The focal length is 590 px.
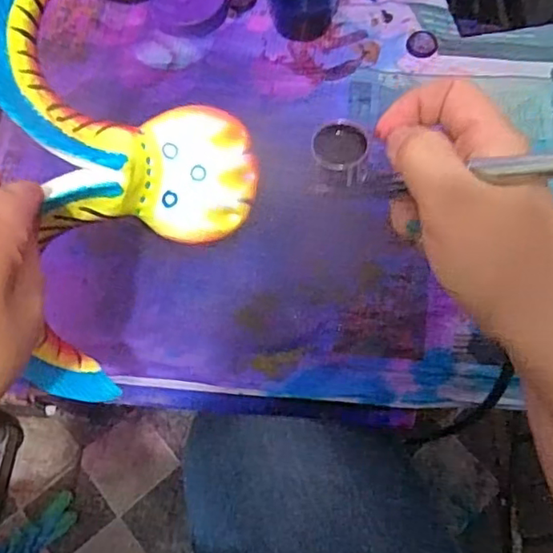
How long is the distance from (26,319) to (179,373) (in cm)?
18.0

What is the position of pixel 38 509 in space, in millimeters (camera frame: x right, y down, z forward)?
(-337, 331, 833)

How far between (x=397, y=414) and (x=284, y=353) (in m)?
0.093

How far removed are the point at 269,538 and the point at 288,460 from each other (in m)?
0.052

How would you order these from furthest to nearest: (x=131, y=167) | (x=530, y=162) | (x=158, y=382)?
(x=158, y=382) → (x=131, y=167) → (x=530, y=162)

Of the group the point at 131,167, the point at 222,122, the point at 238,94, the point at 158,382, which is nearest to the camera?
the point at 131,167

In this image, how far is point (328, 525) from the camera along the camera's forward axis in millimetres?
395

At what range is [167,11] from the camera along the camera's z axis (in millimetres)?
521

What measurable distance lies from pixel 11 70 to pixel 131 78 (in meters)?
0.236

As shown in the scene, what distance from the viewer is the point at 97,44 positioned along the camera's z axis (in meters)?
0.520

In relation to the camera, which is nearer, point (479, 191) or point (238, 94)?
point (479, 191)

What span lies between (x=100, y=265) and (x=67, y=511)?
21.87 inches

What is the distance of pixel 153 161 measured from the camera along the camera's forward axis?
29.7 centimetres

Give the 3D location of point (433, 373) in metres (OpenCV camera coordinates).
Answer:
(0.108, 0.066, 0.400)

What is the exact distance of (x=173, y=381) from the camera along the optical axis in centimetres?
39.9

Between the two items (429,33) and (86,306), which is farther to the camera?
(429,33)

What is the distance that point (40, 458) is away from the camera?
863 mm

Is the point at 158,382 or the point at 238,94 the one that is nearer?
the point at 158,382

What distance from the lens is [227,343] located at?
403 millimetres

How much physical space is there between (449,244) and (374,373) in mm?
191

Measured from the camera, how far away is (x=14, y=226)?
0.713ft

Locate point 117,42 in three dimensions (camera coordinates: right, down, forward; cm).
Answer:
(-14.1, -20.7, 51.9)

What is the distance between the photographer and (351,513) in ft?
1.314
